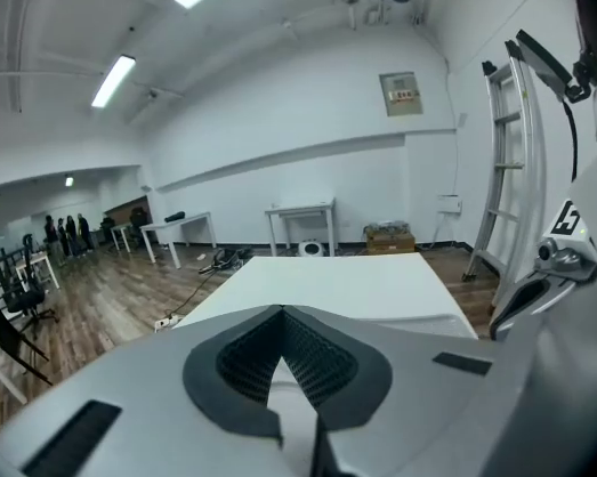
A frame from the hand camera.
Prompt: how far away is the spot at (151, 97) from the camera in this shot
Give it in centimetres.
Response: Estimated at 161 cm.

Prompt: From this vantage point, how far off is the bare white table seen at (335, 281) in centimetres?
Response: 46 cm, roughly.

Prompt: Between the spot at (151, 97) and the bare white table seen at (335, 281), how far is it in centimetres?
Response: Just about 350 cm.

